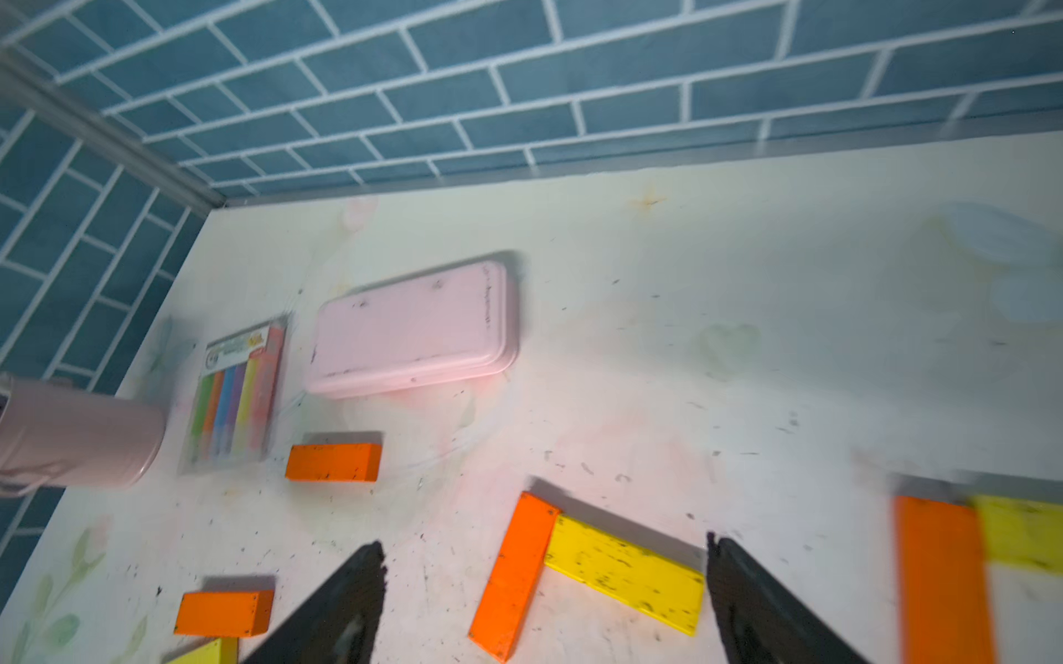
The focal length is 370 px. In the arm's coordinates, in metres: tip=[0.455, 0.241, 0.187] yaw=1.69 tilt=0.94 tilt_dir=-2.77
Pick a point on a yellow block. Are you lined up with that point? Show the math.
Yellow block: pixel (659, 586)
Going straight down, the gripper lands at: (622, 543)
Error right in the image ≈ 0.020 m
Error up in the image ≈ -0.020 m
Image right, in the arm's axes = (cos(yaw), sin(yaw)) = (cos(1.69), sin(1.69)) = (-0.119, 0.993)
Image up, in the arm's axes = (-sin(yaw), cos(yaw)) = (-0.993, -0.119)
Move = error right × image right + error up × image up = 0.020 × (-0.119, 0.993) + (-0.020) × (-0.993, -0.119) = (0.017, 0.022) m
Target = tip + move = (0.455, 0.241) + (0.017, 0.022) = (0.472, 0.263) m
Length of the move = √(0.017² + 0.022²) = 0.028 m
Lined up (within 0.02 m)? 0.028 ≥ 0.02, so no
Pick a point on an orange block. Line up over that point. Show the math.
Orange block: pixel (518, 565)
Going straight down, the gripper lands at: (622, 543)
Error right in the image ≈ -0.067 m
Error up in the image ≈ -0.013 m
Image right, in the arm's axes = (cos(yaw), sin(yaw)) = (cos(1.69), sin(1.69)) = (-0.119, 0.993)
Image up, in the arm's axes = (-sin(yaw), cos(yaw)) = (-0.993, -0.119)
Move = error right × image right + error up × image up = -0.067 × (-0.119, 0.993) + (-0.013) × (-0.993, -0.119) = (0.021, -0.065) m
Target = tip + move = (0.455, 0.241) + (0.021, -0.065) = (0.476, 0.176) m
Length of the move = √(0.021² + (-0.065)²) = 0.068 m
Lined up to begin with (within 0.02 m)? 0.068 ≥ 0.02, so no
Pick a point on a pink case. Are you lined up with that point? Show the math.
Pink case: pixel (426, 330)
Going straight down, the gripper lands at: (622, 543)
Error right in the image ≈ -0.144 m
Error up in the image ≈ 0.145 m
Image right, in the arm's axes = (cos(yaw), sin(yaw)) = (cos(1.69), sin(1.69)) = (-0.119, 0.993)
Image up, in the arm's axes = (-sin(yaw), cos(yaw)) = (-0.993, -0.119)
Move = error right × image right + error up × image up = -0.144 × (-0.119, 0.993) + 0.145 × (-0.993, -0.119) = (-0.127, -0.160) m
Target = tip + move = (0.455, 0.241) + (-0.127, -0.160) = (0.328, 0.081) m
Length of the move = √((-0.127)² + (-0.160)²) = 0.204 m
Lined up (within 0.02 m)? 0.204 ≥ 0.02, so no
